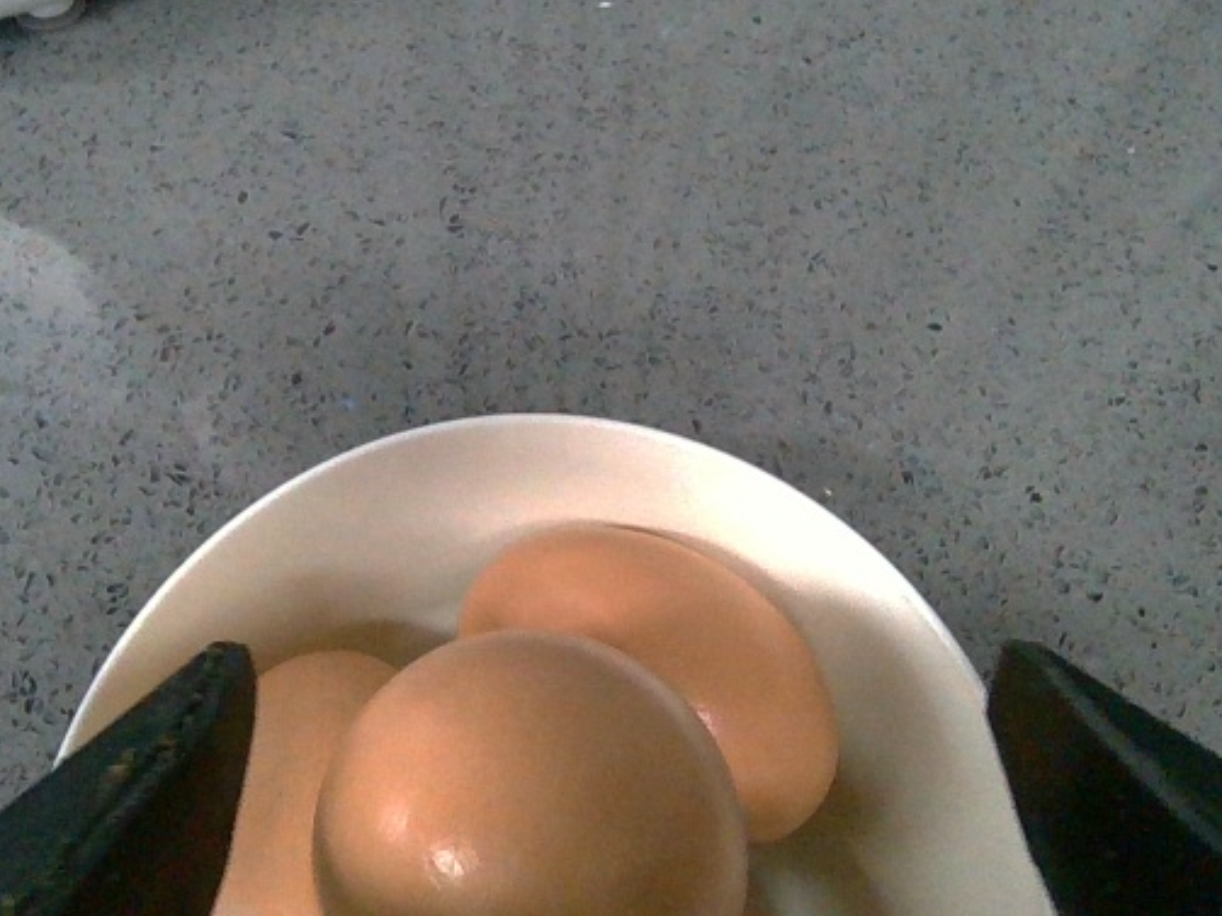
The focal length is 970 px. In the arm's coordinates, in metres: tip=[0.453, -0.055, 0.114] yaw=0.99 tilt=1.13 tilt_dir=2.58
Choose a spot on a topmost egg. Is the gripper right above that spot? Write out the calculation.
Topmost egg: pixel (533, 832)
Going straight down, the gripper lands at: (602, 671)
Error right in the image: about -0.007 m
Error up in the image: about -0.019 m
Image right, in the arm's axes = (cos(yaw), sin(yaw)) = (cos(0.99), sin(0.99)) = (0.549, 0.836)
Image up, in the arm's axes = (-sin(yaw), cos(yaw)) = (-0.836, 0.549)
Move = error right * image right + error up * image up = -0.007 * (0.549, 0.836) + (-0.019) * (-0.836, 0.549) = (0.012, -0.016) m
Goal = tip + move = (0.453, -0.055) + (0.012, -0.016) = (0.465, -0.071) m
Length of the move = sqrt(0.012^2 + (-0.016)^2) = 0.02000 m
Lined up (within 0.02 m)? 0.02000 >= 0.02, so no
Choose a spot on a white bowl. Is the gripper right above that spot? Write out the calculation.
White bowl: pixel (890, 662)
Going straight down, the gripper lands at: (602, 671)
Error right in the image: about 0.039 m
Error up in the image: about 0.011 m
Image right, in the arm's axes = (cos(yaw), sin(yaw)) = (cos(0.99), sin(0.99)) = (0.549, 0.836)
Image up, in the arm's axes = (-sin(yaw), cos(yaw)) = (-0.836, 0.549)
Move = error right * image right + error up * image up = 0.039 * (0.549, 0.836) + 0.011 * (-0.836, 0.549) = (0.012, 0.039) m
Goal = tip + move = (0.453, -0.055) + (0.012, 0.039) = (0.465, -0.016) m
Length of the move = sqrt(0.012^2 + 0.039^2) = 0.041 m
Lined up (within 0.02 m)? 0.041 >= 0.02, so no
